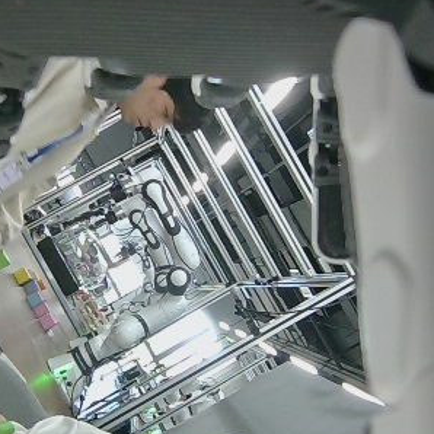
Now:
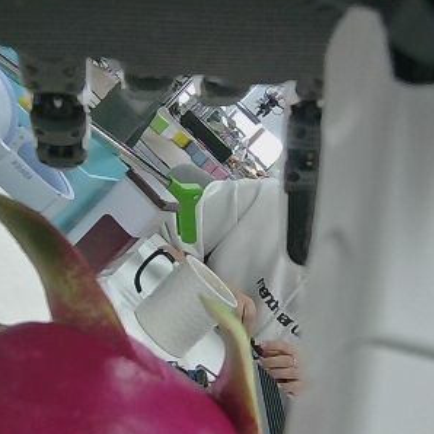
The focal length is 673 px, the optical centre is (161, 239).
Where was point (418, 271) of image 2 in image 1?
moved
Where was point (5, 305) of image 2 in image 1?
out of view
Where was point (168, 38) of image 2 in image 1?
on the gripper
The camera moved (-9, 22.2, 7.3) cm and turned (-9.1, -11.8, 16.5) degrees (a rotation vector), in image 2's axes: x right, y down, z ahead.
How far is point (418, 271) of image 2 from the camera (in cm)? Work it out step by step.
Same point in image 1: it moved, so can't triangulate
Estimated depth ≈ 6.8 cm
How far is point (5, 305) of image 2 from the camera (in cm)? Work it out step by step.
Same point in image 1: out of view, so can't triangulate
Estimated depth ≈ 36.5 cm
